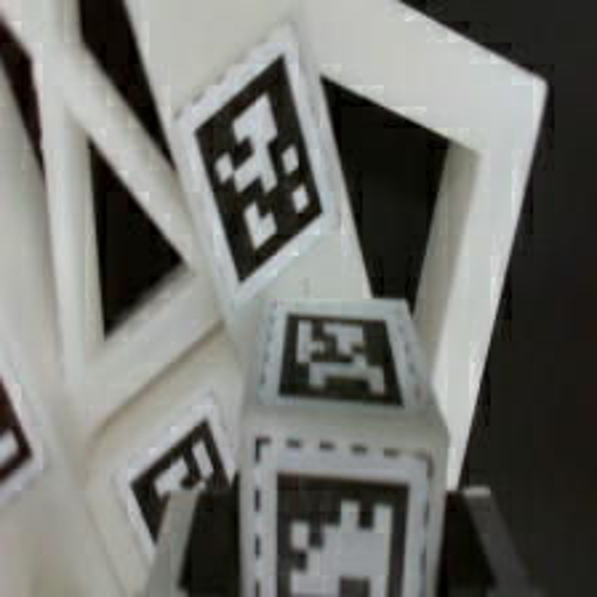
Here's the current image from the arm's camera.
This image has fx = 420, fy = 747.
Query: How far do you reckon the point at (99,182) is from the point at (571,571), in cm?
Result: 26.1 cm
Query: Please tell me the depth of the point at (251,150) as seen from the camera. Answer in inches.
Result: 3.4 in
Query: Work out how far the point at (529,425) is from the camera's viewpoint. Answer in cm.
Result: 21.1 cm
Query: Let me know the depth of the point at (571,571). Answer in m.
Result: 0.227 m
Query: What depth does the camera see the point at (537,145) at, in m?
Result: 0.188 m
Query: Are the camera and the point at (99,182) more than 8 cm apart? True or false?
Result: true
